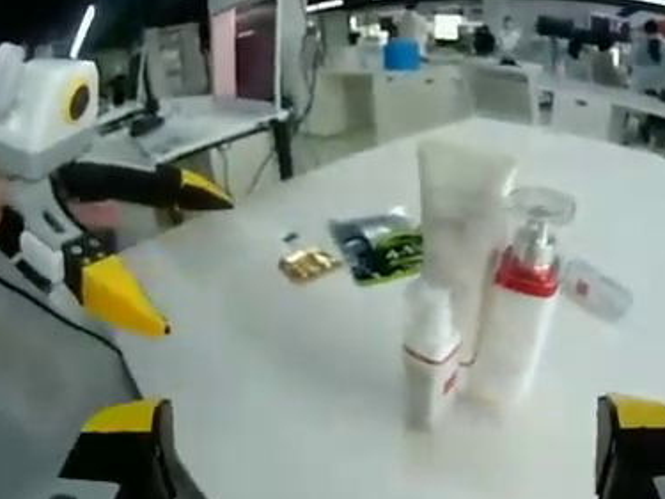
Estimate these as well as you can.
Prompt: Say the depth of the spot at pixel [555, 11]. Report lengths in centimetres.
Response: 349.5 centimetres

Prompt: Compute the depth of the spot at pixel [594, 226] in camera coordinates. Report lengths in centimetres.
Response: 45.8 centimetres

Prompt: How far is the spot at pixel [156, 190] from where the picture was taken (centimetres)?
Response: 26.3 centimetres

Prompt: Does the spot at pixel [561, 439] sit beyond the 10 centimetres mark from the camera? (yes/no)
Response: yes

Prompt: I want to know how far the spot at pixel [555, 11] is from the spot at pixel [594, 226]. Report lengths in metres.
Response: 4.933 metres

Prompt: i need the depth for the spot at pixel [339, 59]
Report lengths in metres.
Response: 3.379 metres

